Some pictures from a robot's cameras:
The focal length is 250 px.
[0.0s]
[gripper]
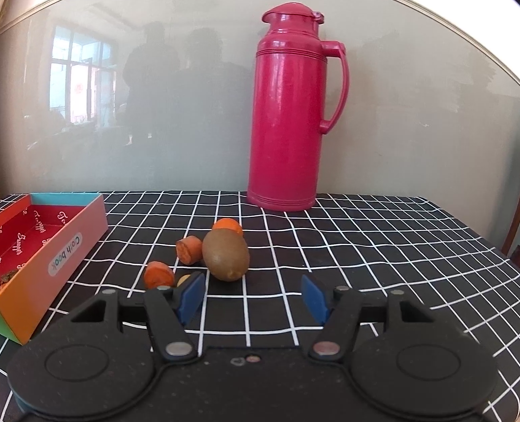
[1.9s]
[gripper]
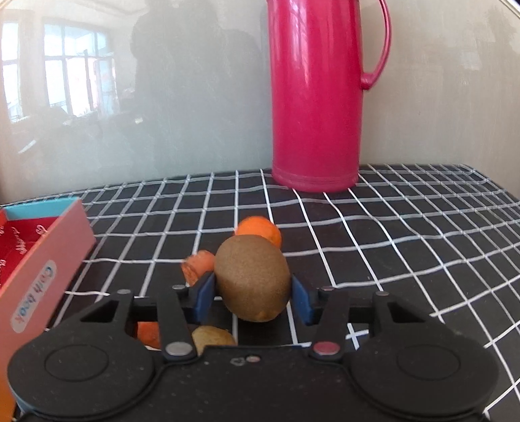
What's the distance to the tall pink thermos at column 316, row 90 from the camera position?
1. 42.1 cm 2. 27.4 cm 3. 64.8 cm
2
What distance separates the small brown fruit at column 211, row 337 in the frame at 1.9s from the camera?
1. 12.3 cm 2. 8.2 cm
1
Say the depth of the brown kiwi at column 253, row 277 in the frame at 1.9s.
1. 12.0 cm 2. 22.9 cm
1
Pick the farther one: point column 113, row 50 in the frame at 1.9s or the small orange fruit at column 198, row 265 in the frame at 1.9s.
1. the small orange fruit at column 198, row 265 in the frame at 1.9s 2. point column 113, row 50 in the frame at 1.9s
2
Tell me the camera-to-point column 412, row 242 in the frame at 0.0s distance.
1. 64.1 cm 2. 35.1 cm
2
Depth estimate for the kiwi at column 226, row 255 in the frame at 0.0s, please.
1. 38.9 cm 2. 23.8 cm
2
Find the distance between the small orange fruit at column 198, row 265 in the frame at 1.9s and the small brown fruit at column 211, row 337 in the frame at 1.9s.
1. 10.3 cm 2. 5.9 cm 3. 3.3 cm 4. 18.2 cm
2
